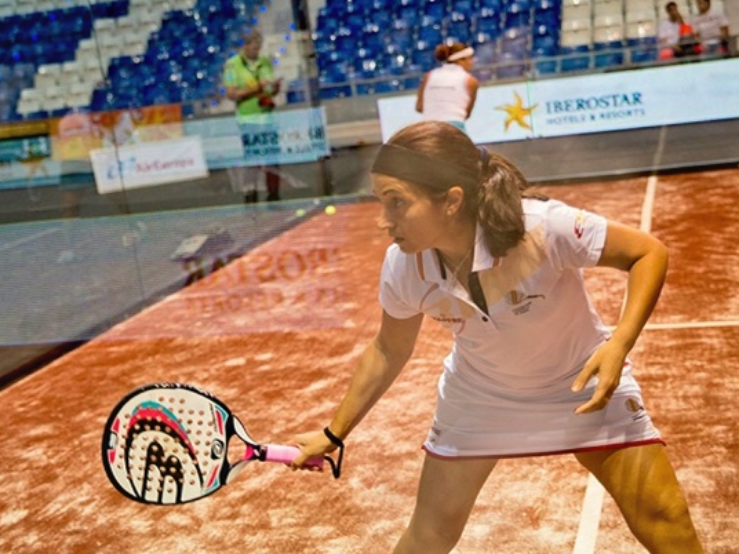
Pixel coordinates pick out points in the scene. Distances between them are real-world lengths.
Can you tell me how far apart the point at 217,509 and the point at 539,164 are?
766 cm

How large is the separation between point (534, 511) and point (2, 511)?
2.08m

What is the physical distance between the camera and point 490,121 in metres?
11.1

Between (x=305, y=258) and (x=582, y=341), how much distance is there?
6445mm

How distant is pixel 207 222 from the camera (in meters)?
10.5

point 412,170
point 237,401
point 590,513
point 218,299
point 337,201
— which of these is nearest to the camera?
point 412,170

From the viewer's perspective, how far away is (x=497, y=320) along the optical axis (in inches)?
90.1

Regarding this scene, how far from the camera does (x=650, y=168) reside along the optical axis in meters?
10.6

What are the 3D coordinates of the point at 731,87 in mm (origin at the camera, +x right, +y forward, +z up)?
(3507, 10490, 1837)

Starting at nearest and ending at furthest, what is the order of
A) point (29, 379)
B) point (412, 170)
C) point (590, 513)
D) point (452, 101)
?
1. point (412, 170)
2. point (590, 513)
3. point (29, 379)
4. point (452, 101)

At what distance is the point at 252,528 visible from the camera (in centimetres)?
371

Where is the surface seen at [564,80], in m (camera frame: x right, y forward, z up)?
(1.99, 11.02, 2.00)

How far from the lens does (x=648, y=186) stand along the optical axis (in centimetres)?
999

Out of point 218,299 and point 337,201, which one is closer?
point 218,299

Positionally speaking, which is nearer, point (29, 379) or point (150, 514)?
point (150, 514)

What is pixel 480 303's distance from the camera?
228 centimetres

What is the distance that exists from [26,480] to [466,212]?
2.94 meters

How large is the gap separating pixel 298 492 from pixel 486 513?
767 millimetres

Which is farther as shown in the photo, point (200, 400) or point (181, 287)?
point (181, 287)

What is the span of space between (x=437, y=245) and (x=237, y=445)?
252 cm

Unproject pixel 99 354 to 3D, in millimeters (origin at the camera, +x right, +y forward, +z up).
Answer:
(-1649, 6581, -476)

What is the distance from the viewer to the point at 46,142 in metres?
10.8

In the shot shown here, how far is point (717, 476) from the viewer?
12.0 feet
